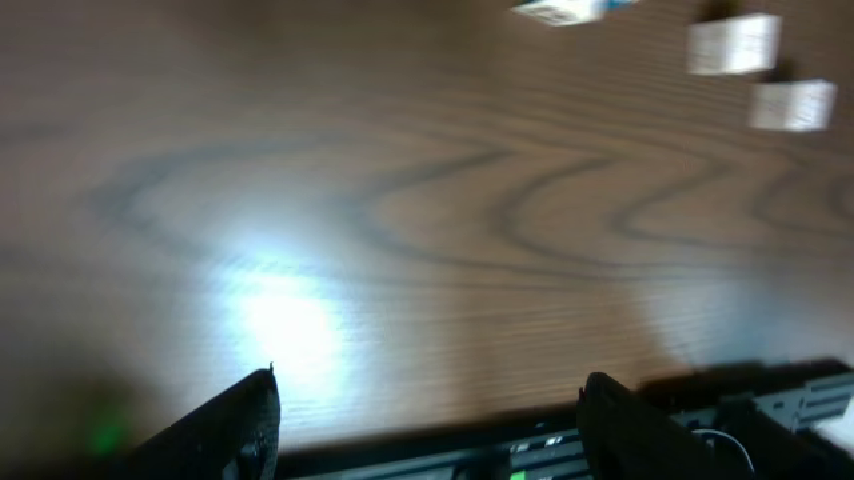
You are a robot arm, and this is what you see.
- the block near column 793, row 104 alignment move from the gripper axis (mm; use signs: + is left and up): -245, 28
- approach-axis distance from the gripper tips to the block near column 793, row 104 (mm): 230
